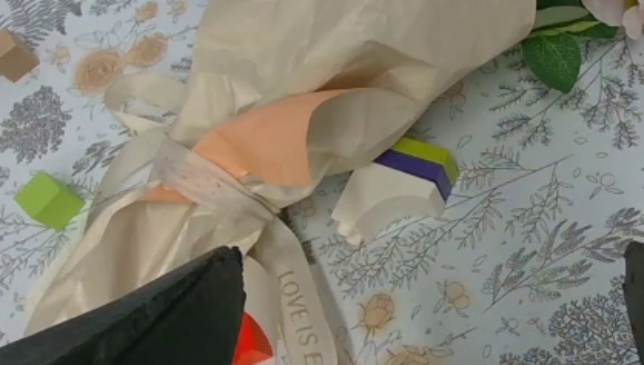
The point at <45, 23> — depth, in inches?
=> About 22.3 inches from the camera.
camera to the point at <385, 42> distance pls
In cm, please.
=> Its depth is about 31.1 centimetres.
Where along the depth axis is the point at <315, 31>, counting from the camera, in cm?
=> Depth: 32.5 centimetres.
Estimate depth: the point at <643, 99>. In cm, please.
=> About 36.6 centimetres from the camera.
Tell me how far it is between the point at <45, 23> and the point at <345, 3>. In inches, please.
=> My estimate is 13.4 inches.
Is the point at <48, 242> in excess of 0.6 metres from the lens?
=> no
